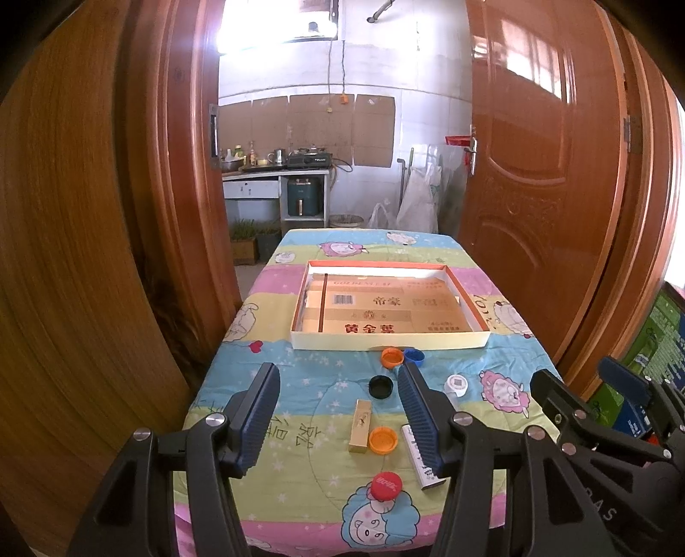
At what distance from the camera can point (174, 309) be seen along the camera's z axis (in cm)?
30.5

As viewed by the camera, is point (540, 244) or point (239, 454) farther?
point (540, 244)

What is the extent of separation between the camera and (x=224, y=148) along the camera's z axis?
195.3 cm

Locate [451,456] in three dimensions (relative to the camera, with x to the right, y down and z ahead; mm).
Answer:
(33, 46, 63)

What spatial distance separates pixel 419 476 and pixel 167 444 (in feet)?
0.769

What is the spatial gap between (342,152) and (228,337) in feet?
6.892

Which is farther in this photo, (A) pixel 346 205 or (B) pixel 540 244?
(A) pixel 346 205

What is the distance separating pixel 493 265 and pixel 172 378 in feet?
3.553

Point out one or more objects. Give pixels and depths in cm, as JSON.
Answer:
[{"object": "gold stick", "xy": [360, 426], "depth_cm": 25.6}, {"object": "orange cap", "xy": [382, 439], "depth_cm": 24.8}, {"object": "red cap", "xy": [386, 485], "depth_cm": 19.9}]

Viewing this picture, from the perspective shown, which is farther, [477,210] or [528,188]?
[477,210]

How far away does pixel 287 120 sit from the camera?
1844 millimetres

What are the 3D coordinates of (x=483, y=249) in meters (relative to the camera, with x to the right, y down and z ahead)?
(0.616, -0.218, 1.002)

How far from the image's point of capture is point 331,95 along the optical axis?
1.724 m

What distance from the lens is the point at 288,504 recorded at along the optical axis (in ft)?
0.621

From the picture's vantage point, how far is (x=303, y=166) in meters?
1.616

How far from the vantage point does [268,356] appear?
35.6 cm

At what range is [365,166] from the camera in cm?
206.2

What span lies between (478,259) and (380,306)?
0.833m
